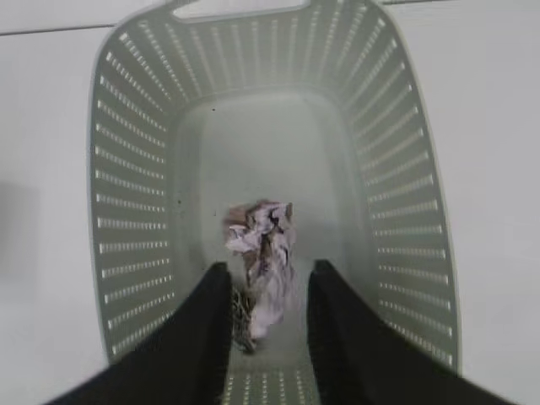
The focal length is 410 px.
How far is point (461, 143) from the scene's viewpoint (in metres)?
0.280

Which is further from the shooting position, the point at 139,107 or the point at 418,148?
the point at 139,107

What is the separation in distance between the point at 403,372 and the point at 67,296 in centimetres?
26.0

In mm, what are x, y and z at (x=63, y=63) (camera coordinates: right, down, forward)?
(-145, -86, 291)

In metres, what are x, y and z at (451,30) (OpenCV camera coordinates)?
(0.124, -0.108, 0.288)

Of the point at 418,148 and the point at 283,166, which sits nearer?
the point at 418,148

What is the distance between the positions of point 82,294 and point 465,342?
0.249m

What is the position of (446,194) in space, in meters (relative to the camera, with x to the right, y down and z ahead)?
(0.117, 0.005, 0.277)

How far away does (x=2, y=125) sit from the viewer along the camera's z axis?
0.286 meters

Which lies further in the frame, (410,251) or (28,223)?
(28,223)

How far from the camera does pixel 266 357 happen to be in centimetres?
25.8

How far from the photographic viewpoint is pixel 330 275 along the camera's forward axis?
0.352 feet

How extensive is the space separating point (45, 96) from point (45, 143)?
1.29 inches

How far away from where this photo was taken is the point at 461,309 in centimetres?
26.9

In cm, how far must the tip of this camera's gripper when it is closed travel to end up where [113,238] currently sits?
11.4

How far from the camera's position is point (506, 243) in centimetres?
27.3

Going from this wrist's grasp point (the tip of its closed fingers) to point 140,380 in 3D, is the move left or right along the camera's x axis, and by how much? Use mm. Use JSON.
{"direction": "left", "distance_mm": 19}

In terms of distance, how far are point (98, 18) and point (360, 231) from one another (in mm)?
235

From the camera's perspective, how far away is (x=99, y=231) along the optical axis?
194 mm

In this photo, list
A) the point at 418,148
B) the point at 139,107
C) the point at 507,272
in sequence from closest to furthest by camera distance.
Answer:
the point at 418,148
the point at 139,107
the point at 507,272

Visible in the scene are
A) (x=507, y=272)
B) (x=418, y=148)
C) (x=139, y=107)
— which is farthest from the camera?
(x=507, y=272)

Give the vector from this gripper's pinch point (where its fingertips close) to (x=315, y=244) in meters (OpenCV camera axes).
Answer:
(0.030, 0.012, 0.152)

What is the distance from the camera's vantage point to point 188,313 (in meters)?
0.088

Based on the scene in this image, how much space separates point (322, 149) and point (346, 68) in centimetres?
5.5

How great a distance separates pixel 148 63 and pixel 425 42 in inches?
7.33

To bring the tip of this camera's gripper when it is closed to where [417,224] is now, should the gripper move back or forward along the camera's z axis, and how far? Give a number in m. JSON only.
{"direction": "forward", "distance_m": 0.094}

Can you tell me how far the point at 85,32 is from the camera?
0.964 ft
